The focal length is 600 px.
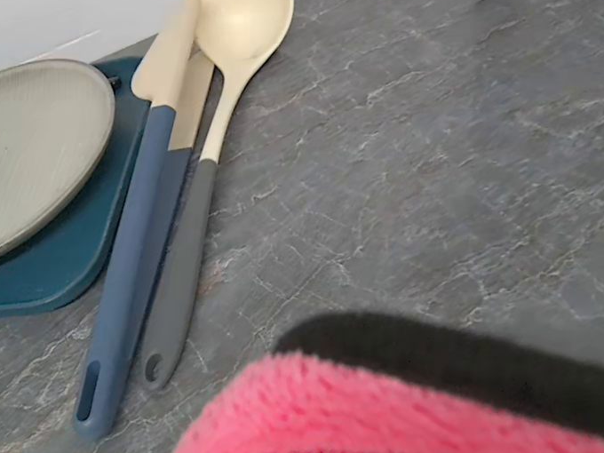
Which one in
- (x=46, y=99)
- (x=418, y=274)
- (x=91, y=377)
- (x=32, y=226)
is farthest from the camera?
(x=46, y=99)

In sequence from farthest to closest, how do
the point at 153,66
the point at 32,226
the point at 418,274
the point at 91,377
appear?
the point at 153,66
the point at 32,226
the point at 418,274
the point at 91,377

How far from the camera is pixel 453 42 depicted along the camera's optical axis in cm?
39.2

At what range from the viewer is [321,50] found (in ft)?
1.38

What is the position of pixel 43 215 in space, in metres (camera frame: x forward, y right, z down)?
(0.332, -0.152, -0.006)

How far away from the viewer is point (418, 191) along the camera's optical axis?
12.43 inches

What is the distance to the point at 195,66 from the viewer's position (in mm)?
389

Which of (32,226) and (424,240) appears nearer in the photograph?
(424,240)

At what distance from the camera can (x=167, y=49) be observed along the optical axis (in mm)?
383

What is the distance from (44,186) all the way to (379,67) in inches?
8.79

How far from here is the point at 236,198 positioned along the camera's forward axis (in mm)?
341

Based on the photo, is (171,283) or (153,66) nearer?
(171,283)

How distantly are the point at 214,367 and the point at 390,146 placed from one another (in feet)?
0.50

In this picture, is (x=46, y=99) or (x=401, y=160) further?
(x=46, y=99)

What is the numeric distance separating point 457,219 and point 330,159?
82 mm

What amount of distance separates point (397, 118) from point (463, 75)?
0.05m

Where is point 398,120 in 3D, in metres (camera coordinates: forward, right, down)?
(0.356, 0.053, -0.056)

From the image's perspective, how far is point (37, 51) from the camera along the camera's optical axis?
0.51 metres

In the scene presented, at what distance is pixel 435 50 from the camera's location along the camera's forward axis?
0.39 metres

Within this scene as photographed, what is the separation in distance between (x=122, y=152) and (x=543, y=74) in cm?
25.5

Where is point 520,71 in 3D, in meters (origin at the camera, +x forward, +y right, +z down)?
(0.361, 0.122, -0.081)

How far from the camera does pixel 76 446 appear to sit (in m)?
0.26

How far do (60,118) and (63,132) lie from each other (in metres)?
0.02
